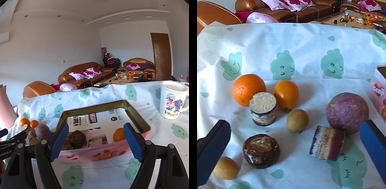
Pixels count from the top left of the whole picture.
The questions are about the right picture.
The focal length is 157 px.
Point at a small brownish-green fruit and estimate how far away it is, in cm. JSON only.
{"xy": [297, 120], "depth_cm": 17.3}
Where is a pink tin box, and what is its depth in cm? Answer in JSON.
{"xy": [383, 106], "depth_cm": 18.9}
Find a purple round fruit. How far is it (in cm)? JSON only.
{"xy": [347, 112], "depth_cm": 15.4}
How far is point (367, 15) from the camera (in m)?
1.91
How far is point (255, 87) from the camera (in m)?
0.20
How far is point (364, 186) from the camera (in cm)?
11.7
